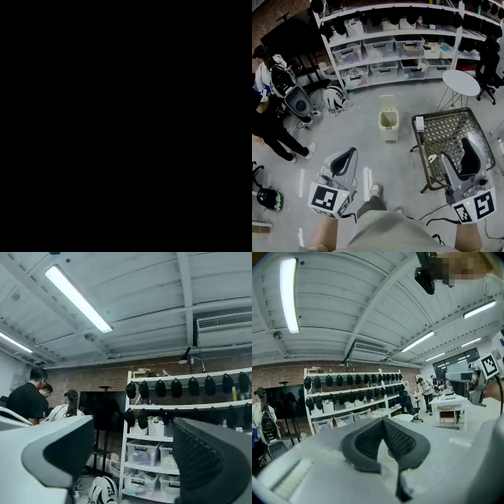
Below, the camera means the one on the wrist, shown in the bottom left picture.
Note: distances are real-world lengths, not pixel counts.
Tell me the distance between point (178, 314) and point (31, 314).
2.93 m.

Taking depth into account, what's the distance between point (108, 370) and point (156, 437)?
2.02 m.

How far away from the viewer does point (32, 315) sit?
2.19 m.

Estimate how far from the lens point (96, 435) is.
2.54 m.

What's the camera depth reading for point (156, 437)?
1.69 m.

